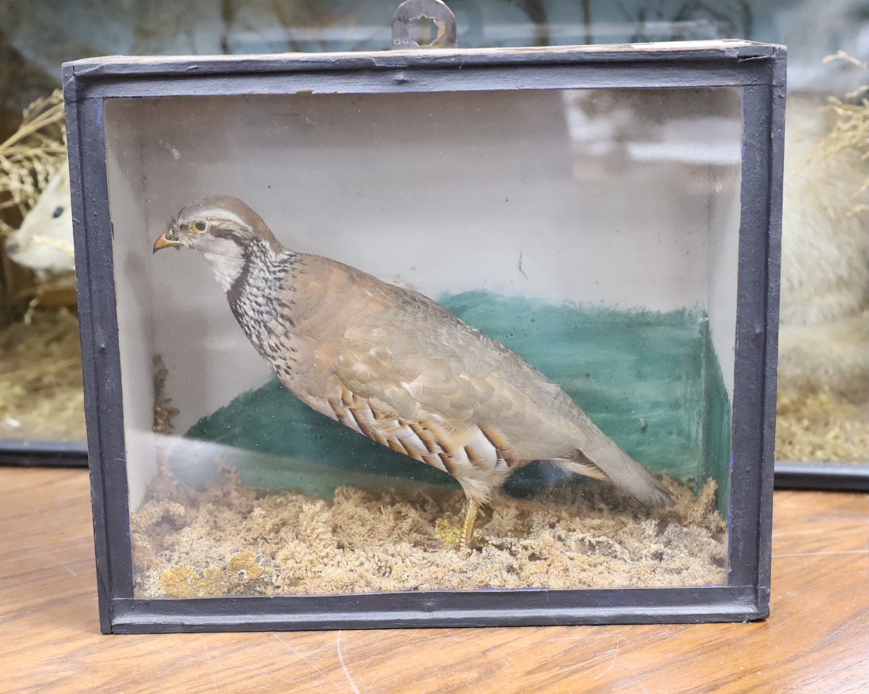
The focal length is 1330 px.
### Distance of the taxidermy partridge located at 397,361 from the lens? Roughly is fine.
Roughly 0.77 meters.

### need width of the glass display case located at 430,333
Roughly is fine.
Roughly 0.41 meters.

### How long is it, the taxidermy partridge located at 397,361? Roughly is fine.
Roughly 0.33 meters.

